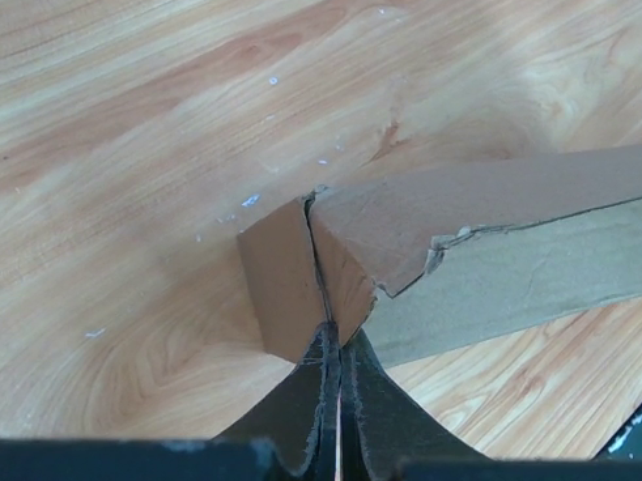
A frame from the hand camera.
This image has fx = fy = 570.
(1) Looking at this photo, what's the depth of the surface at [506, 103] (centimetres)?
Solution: 29.7 centimetres
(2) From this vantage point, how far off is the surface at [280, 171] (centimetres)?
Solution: 24.4 centimetres
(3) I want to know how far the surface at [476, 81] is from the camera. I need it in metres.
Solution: 0.291 metres
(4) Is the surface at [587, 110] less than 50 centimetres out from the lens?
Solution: Yes
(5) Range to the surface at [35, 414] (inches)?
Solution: 7.8 inches
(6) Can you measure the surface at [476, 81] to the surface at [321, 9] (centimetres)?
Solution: 8.8 centimetres
